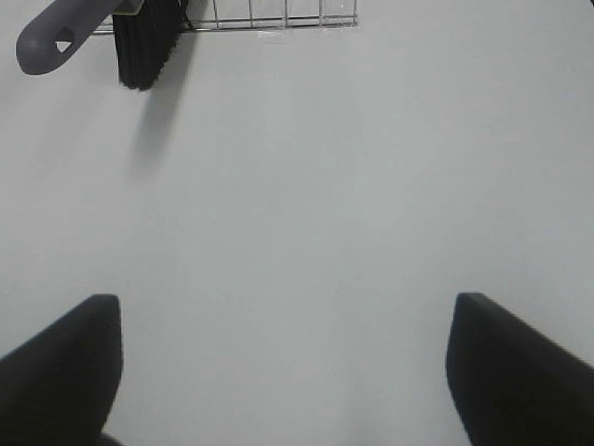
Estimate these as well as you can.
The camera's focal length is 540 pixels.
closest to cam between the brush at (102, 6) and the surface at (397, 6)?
the brush at (102, 6)
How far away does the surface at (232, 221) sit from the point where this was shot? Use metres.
0.421m
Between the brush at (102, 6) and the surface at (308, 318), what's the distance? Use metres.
0.274m
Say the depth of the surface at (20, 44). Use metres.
0.336m
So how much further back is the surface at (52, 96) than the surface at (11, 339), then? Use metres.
0.138m
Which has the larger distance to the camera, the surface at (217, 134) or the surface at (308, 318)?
the surface at (217, 134)
